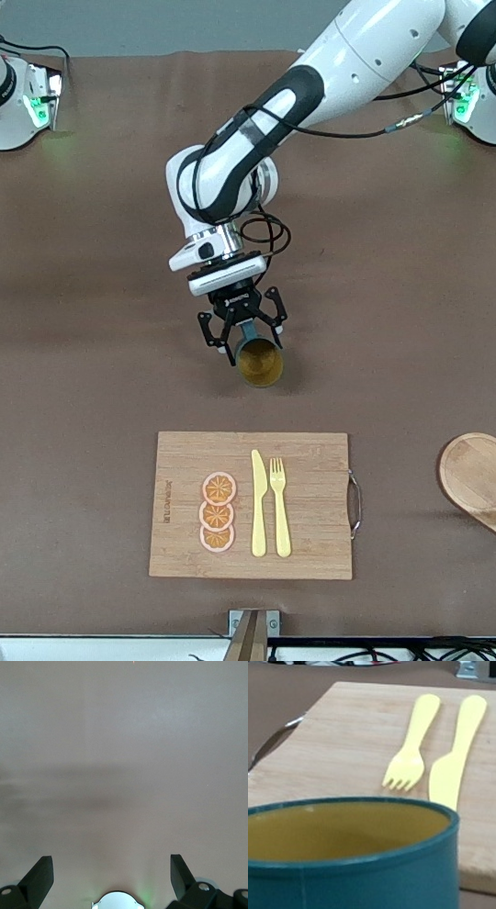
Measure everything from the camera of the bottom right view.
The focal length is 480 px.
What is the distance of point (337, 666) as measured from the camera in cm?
58.8

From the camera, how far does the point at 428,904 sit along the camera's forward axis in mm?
120

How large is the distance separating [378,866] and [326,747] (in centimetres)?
28.6

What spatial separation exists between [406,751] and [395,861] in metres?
0.249

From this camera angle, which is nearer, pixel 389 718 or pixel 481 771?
pixel 481 771

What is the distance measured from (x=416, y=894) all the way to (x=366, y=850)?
0.050 metres

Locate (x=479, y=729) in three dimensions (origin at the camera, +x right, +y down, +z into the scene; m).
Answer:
(0.087, -0.045, 0.390)

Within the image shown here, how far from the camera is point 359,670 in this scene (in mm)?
566

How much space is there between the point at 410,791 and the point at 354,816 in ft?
0.527

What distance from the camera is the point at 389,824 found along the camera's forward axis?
16.4 cm

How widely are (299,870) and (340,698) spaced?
1.223ft

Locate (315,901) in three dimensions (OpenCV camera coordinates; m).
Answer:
(-0.013, 0.026, 0.108)

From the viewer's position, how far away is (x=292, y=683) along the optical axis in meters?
0.554

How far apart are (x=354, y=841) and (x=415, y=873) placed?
0.053 m

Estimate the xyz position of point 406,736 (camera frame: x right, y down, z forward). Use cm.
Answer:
(2.8, -3.9, 39.2)

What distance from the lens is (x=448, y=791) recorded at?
318 mm

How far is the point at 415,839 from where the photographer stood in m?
0.156

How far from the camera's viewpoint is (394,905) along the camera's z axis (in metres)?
0.113

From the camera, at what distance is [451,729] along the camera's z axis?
393 mm
